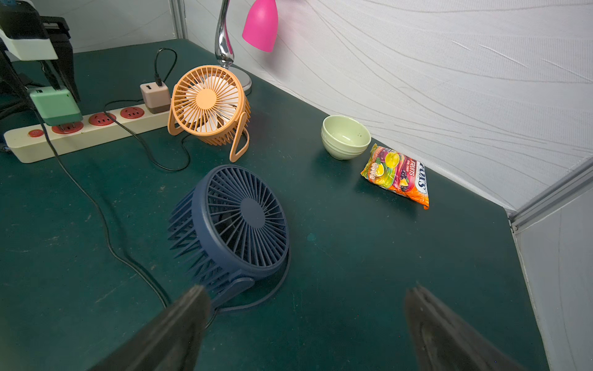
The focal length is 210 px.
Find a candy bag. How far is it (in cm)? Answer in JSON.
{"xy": [392, 170], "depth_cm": 46.1}
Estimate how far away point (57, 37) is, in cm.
26.7
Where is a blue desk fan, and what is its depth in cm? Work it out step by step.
Position in the image: (227, 222)
Edges: (195, 187), (263, 278)
Size in pixels = sqrt((263 - 195)^2 + (278 - 187)^2) = 114 px
Real size: about 11.2 cm
Depth = focal length * real size / size in pixels = 210 * 11.2 / 114 = 20.6 cm
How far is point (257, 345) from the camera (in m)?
0.243
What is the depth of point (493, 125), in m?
0.490
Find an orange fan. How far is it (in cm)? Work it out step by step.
Position in the image: (211, 111)
Edges: (173, 90), (246, 123)
Size in pixels = sqrt((246 - 173)^2 + (123 - 90)^2) = 80 px
Real size: about 14.5 cm
Depth = focal length * real size / size in pixels = 210 * 14.5 / 80 = 38.1 cm
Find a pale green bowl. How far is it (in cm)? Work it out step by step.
Position in the image: (344, 134)
Edges: (322, 127), (365, 149)
Size in pixels = sqrt((365 - 322)^2 + (149 - 127)^2) = 48 px
Real size: about 11.5 cm
Depth = focal length * real size / size in pixels = 210 * 11.5 / 48 = 50.3 cm
